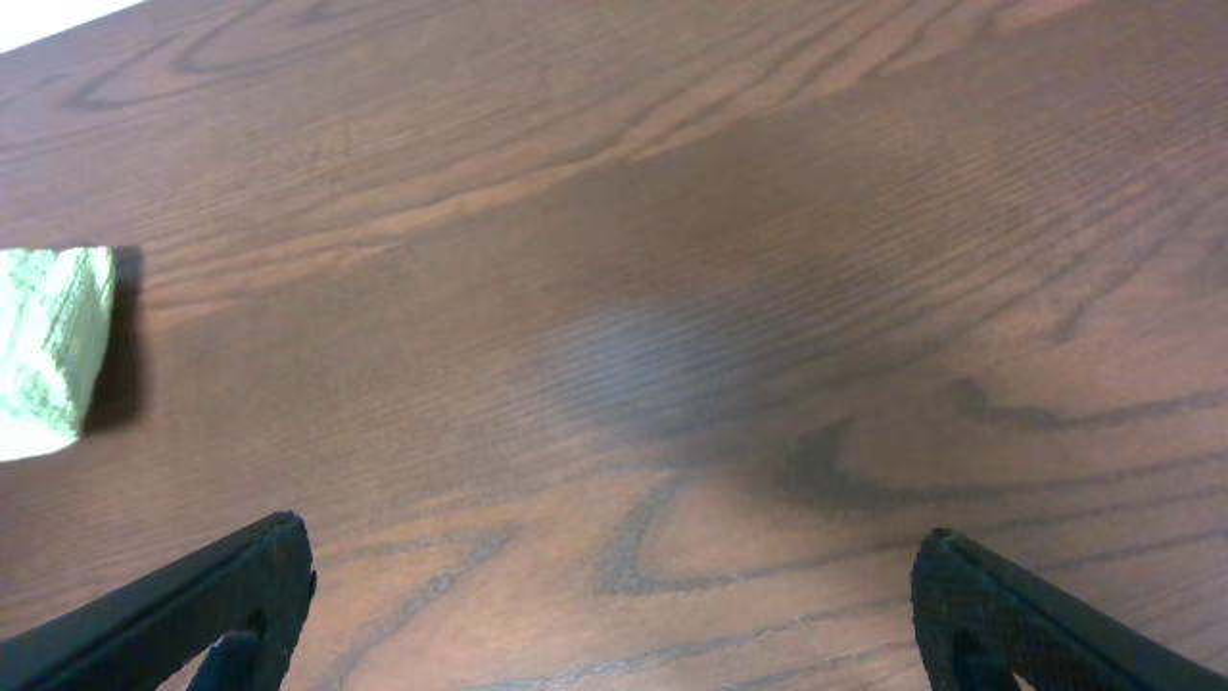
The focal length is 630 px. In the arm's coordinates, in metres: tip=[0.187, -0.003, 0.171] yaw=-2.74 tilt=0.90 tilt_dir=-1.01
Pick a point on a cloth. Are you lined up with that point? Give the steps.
Cloth: pixel (58, 285)
Going straight down, the gripper lands at: (697, 618)
Offset right in the picture ≈ -0.345 m
Offset up in the picture ≈ 0.169 m
Picture right, in the arm's axes = (cos(yaw), sin(yaw)) = (cos(-2.74), sin(-2.74)) = (-0.920, -0.391)
Picture up, in the arm's axes = (-sin(yaw), cos(yaw)) = (0.391, -0.920)
Move = offset right × picture right + offset up × picture up = -0.345 × (-0.920, -0.391) + 0.169 × (0.391, -0.920) = (0.383, -0.021) m
New position = tip + move = (0.187, -0.003) + (0.383, -0.021) = (0.570, -0.024) m
Length of the move = √(0.383² + (-0.021)²) = 0.384 m
Lined up (within 0.02 m)? 0.384 ≥ 0.02, so no
